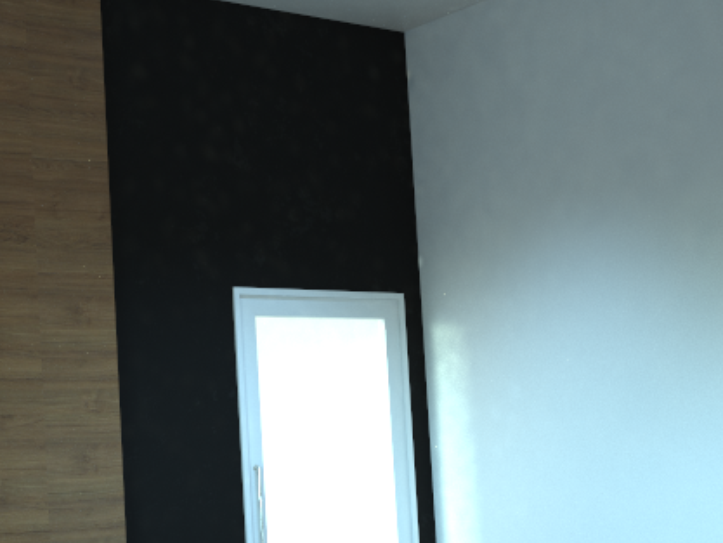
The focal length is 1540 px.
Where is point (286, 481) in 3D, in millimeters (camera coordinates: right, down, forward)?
(-400, 1124, 8171)

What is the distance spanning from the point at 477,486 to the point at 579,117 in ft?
6.88

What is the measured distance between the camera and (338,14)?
8718 mm

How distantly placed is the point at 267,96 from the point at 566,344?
209 centimetres

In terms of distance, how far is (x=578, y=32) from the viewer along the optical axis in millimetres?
8129

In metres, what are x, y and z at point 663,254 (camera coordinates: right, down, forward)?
(1.47, -0.08, 7.64)

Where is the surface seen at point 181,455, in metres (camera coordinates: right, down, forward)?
(-0.92, 0.93, 7.73)

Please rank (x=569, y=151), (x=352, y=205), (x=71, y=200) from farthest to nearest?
1. (x=352, y=205)
2. (x=569, y=151)
3. (x=71, y=200)

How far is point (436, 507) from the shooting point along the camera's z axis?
8784 mm

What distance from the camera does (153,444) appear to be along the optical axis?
763 cm

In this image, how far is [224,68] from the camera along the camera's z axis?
27.1 feet

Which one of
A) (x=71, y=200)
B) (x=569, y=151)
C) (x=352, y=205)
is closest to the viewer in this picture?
(x=71, y=200)

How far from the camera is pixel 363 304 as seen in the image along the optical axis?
8.66 metres

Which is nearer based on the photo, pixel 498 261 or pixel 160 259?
pixel 160 259

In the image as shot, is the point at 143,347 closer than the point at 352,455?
Yes

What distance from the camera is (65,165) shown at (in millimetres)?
7415

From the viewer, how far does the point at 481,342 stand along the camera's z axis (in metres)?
8.57

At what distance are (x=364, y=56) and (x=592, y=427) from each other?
2.55 m

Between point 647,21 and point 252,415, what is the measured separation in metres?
2.82

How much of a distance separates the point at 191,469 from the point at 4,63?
7.26 feet

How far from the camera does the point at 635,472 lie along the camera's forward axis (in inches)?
303

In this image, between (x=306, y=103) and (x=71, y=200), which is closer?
(x=71, y=200)

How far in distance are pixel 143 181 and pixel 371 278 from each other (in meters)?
1.56
